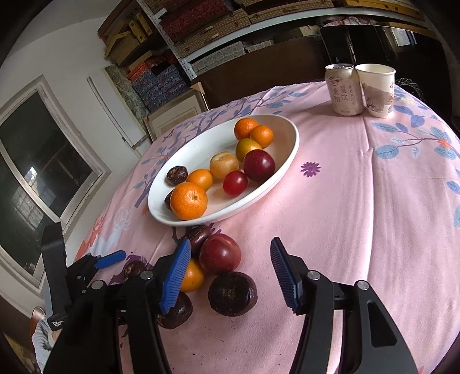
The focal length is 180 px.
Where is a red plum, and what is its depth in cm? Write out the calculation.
Pixel: (220, 253)
Opposite edges: (198, 258), (240, 248)
Size in the image = √((240 − 198)² + (258 − 248)²) = 43 px
Real size ≈ 3.8 cm
Distance from the camera = focal length × real size ÷ size in the image = 180 × 3.8 ÷ 43 = 15.9 cm
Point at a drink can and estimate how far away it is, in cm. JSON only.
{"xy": [343, 89], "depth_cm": 20.7}
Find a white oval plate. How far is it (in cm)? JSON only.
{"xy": [283, 173], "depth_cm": 17.7}
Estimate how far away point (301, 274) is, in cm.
7.7
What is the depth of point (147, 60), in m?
1.09
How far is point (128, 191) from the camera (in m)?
0.43
